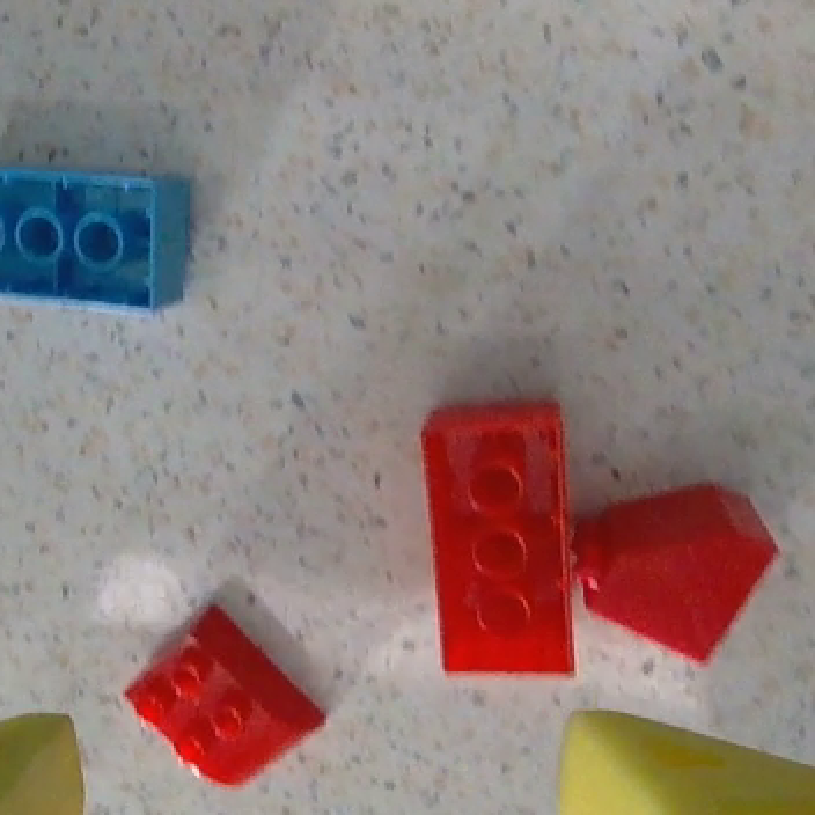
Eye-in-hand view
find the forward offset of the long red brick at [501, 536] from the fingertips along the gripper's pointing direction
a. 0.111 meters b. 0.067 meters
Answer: a
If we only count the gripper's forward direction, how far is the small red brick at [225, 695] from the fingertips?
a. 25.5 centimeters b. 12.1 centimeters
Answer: b
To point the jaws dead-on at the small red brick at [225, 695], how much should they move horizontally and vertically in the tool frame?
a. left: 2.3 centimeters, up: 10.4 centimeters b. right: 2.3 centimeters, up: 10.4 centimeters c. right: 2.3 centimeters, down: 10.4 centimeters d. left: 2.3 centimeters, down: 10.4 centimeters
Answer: d
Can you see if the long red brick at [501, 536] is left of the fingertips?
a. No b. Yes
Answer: a
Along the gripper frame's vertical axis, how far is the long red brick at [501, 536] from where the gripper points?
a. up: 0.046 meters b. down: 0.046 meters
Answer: b
